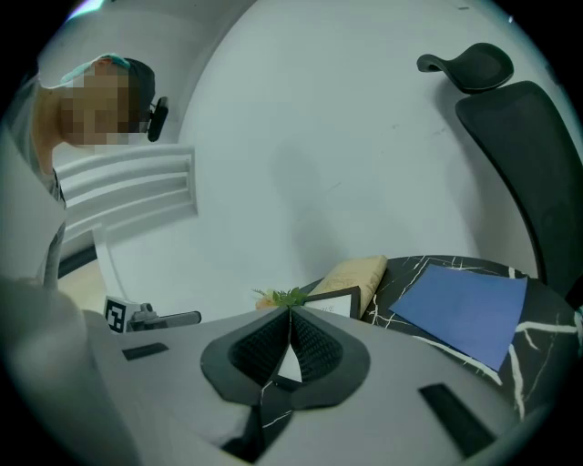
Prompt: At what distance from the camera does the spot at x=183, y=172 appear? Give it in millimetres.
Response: The camera is 1107 millimeters from the spot at x=183, y=172.

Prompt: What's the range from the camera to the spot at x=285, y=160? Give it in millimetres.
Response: Maybe 551 millimeters.

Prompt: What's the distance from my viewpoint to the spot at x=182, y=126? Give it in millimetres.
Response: About 999 millimeters.

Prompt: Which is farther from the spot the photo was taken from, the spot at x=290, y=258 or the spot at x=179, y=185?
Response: The spot at x=179, y=185, I'd say.

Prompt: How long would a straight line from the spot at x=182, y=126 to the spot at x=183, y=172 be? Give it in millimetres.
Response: Straight line: 532 millimeters.

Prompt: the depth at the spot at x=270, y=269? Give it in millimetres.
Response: 855 millimeters or so.

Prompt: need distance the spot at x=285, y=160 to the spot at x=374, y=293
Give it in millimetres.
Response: My estimate is 579 millimeters.

